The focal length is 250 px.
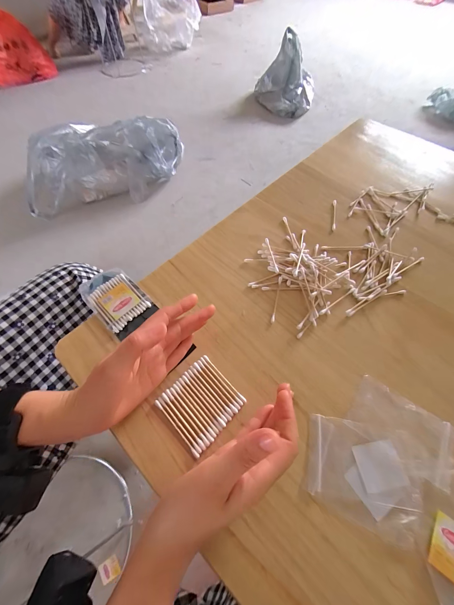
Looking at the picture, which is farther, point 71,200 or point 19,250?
point 19,250

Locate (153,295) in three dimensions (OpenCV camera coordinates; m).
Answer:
(-0.100, -0.009, 0.334)

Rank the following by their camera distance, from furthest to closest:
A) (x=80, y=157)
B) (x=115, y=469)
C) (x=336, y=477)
(x=80, y=157), (x=115, y=469), (x=336, y=477)

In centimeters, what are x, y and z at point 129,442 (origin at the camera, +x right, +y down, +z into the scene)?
(-9.9, 14.1, 24.9)

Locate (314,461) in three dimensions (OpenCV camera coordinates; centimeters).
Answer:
(8.5, 15.6, 24.1)

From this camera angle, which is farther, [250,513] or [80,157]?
[80,157]

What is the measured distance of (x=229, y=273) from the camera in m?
0.34

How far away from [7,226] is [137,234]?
37.59 inches

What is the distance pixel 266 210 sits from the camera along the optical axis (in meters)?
0.40

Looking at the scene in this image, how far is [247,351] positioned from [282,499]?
0.14m

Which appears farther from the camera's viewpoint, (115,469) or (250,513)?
(115,469)

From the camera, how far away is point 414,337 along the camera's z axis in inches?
11.90

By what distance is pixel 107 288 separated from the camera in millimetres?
328

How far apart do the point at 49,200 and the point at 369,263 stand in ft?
4.50

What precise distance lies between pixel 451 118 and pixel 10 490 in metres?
2.47

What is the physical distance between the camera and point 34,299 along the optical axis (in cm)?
35.1

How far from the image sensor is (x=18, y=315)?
1.104 ft

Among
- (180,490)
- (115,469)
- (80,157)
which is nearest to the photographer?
(180,490)

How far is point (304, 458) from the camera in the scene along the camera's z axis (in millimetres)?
242

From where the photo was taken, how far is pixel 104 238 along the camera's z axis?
1.13 meters

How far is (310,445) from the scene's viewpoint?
9.75 inches

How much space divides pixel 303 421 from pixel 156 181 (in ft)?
4.22

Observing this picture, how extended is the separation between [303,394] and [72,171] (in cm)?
137.7
